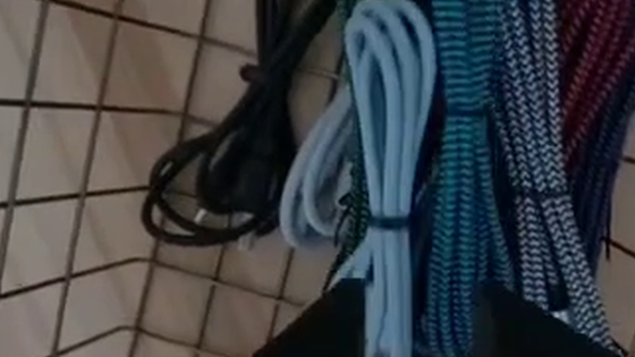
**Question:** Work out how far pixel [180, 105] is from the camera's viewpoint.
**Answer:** The depth is 24.2 cm.

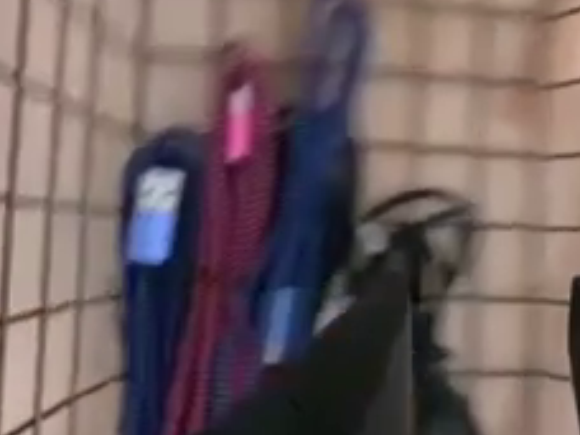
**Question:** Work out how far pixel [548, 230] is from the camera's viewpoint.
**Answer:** The depth is 32.4 cm.

